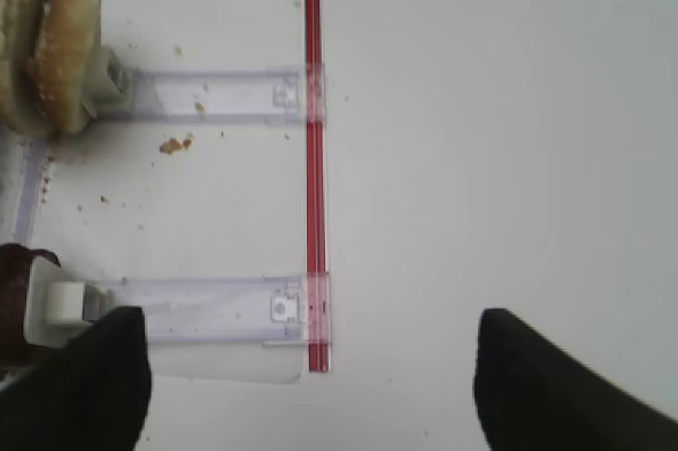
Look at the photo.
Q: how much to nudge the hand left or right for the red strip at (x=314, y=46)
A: Something like 2 mm right.
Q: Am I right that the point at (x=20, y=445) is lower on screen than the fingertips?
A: Yes.
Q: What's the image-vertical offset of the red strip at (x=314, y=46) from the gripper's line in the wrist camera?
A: Looks like 31 mm up.
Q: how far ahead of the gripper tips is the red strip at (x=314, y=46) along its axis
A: About 269 mm, forward only.
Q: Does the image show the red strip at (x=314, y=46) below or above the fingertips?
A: In the image, the red strip at (x=314, y=46) is above the fingertips.
